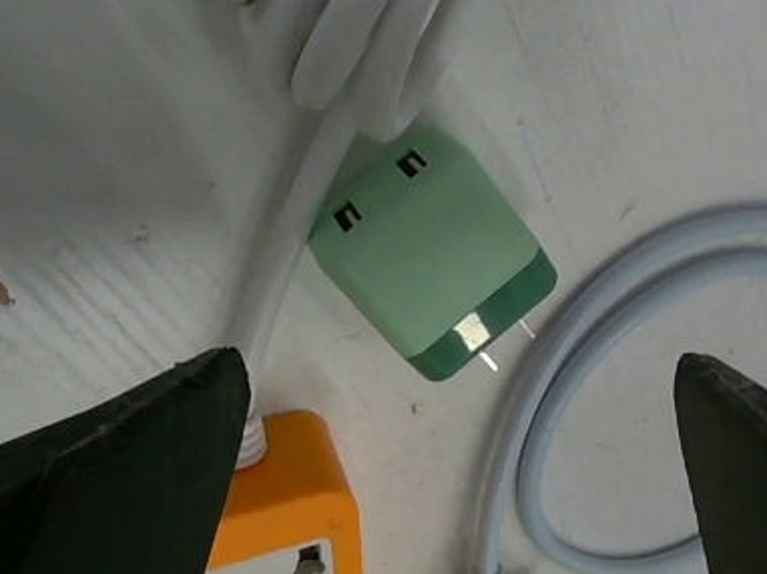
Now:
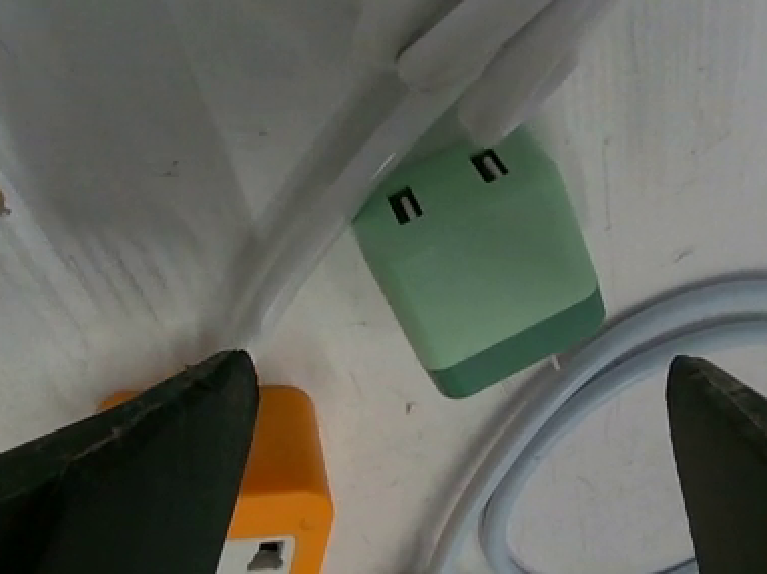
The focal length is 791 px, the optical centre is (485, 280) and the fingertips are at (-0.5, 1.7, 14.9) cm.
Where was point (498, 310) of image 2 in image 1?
[452, 288]
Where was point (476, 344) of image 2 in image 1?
[442, 324]
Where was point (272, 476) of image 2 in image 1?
[294, 486]
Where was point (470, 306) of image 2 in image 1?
[426, 289]
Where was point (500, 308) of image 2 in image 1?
[454, 286]
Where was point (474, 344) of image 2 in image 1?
[440, 324]
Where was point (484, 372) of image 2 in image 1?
[458, 348]
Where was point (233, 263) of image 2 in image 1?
[220, 307]
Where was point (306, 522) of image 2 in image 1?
[334, 522]
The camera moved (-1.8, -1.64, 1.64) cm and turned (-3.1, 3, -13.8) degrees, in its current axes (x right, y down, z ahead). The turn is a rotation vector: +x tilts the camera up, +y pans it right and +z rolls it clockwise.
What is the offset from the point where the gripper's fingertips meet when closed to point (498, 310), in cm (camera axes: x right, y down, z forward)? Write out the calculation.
Same point in image 1: (452, 288)
Lens distortion: small
Corrected for the turn = (452, 288) rotated by (3.1, -3, 13.8) degrees = (415, 232)
Shift in x = 415 - 498 = -83 px
Pixels from centre = 415 - 485 = -70 px
Depth = (focal length * move right - pixels from centre * move ahead) / shift = (791 * (-1.8) - (-70) * 1.64) / (-83) = (-1423.8 - (-114.8)) / (-83) = -1309 / (-83) = 15.8 cm
Right of the camera = (x - centre x) * depth / focal length = (498 - 485) * 15.8 / 791 = 0.3 cm
Down from the camera = (y - centre y) * depth / focal length = (310 - 280) * 15.8 / 791 = 0.6 cm
From the fingertips = (right, down, depth) - fingertips = (0.3, 0.6, 15.8) - (-0.5, 1.7, 14.9) = (0.8, -1.1, 0.9) cm
Would closing now pinch that exact spot? maybe
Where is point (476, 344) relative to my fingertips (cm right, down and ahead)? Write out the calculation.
Same point in image 1: (442, 324)
Lens distortion: small
Corrected for the turn = (442, 324) rotated by (3.1, -3, 13.8) degrees = (397, 265)
Shift in x = 397 - 476 = -79 px
Pixels from centre = 397 - 485 = -88 px
Depth = (focal length * move right - pixels from centre * move ahead) / shift = (791 * (-1.8) - (-88) * 1.64) / (-79) = (-1423.8 - (-144.32)) / (-79) = -1279.48 / (-79) = 16.2 cm
Right of the camera = (x - centre x) * depth / focal length = (476 - 485) * 16.2 / 791 = -0.2 cm
Down from the camera = (y - centre y) * depth / focal length = (344 - 280) * 16.2 / 791 = 1.3 cm
From the fingertips = (right, down, depth) - fingertips = (-0.2, 1.3, 16.2) - (-0.5, 1.7, 14.9) = (0.3, -0.4, 1.3) cm
Would closing now pinch that exact spot? maybe
